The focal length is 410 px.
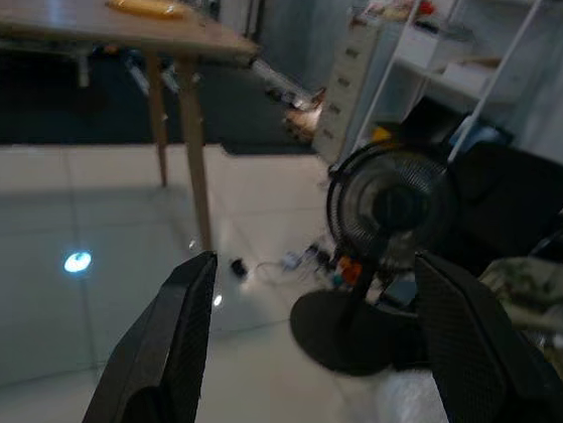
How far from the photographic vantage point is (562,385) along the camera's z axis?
0.233 ft

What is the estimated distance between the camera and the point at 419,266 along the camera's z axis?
0.110 meters

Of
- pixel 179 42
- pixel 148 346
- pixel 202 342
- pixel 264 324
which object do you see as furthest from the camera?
pixel 264 324

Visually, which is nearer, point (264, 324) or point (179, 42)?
point (179, 42)

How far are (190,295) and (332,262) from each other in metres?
1.315

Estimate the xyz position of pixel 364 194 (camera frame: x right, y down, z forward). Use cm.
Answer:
(18.8, -3.8, 94.4)

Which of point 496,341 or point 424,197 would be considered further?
point 424,197

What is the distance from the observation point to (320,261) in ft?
4.558

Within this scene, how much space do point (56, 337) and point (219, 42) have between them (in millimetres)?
752

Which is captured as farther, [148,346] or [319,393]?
[319,393]

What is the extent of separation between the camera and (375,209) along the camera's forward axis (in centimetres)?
94.0

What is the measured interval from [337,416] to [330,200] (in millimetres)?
491

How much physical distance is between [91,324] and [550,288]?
1014mm

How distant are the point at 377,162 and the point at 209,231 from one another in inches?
19.23

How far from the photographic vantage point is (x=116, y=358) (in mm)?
73

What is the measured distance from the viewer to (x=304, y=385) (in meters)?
0.977

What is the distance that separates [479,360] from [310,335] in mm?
1066

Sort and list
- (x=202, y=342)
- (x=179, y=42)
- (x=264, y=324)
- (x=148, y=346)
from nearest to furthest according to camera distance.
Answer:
1. (x=148, y=346)
2. (x=202, y=342)
3. (x=179, y=42)
4. (x=264, y=324)

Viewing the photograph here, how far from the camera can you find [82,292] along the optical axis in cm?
105.4

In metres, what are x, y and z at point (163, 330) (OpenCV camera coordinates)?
(-0.022, 0.023, 0.077)

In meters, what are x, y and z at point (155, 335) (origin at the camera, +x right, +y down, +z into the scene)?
(-0.024, 0.023, 0.076)

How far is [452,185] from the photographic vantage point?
2.857 ft

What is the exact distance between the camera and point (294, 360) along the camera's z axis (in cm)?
103.4
